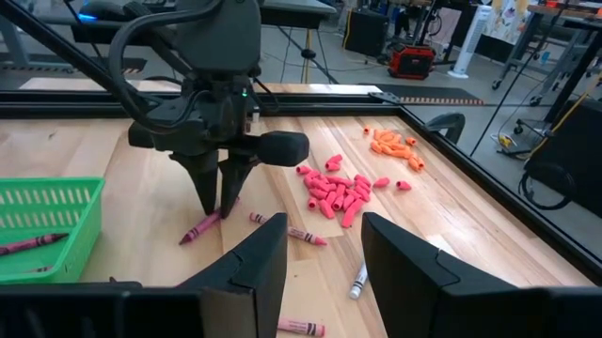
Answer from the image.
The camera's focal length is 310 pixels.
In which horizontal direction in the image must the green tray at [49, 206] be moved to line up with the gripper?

right

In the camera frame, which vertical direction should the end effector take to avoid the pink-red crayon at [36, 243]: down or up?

up

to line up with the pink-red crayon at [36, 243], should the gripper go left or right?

left

